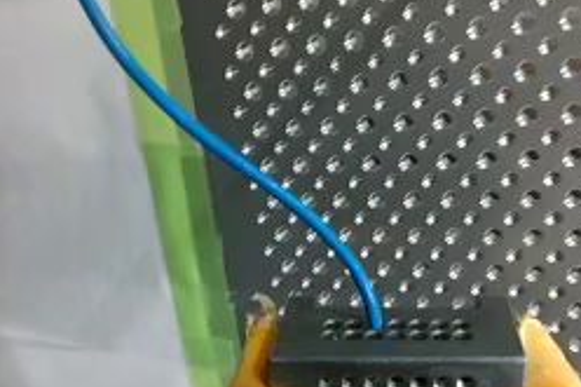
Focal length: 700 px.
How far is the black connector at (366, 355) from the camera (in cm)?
11.2
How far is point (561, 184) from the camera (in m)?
0.332
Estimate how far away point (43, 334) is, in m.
0.525
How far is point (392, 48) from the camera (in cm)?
33.1
